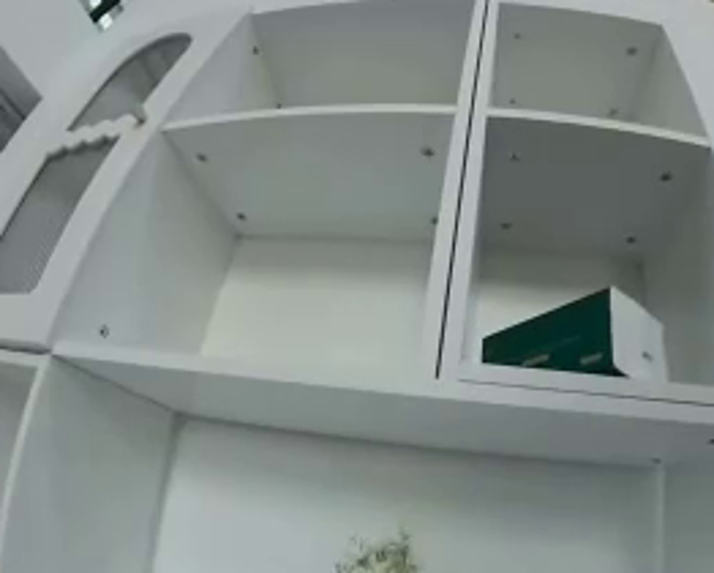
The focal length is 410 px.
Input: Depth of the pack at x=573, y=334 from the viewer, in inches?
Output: 11.6
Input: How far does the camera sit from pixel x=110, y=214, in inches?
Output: 19.1
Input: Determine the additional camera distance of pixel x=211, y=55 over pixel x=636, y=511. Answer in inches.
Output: 10.3
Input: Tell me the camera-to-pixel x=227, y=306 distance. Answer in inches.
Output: 26.7
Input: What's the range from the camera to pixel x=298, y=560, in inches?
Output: 17.9
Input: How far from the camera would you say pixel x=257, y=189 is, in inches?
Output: 24.8
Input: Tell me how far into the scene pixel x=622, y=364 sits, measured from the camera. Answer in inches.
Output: 10.0
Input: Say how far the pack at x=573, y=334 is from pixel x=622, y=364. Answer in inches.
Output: 1.9
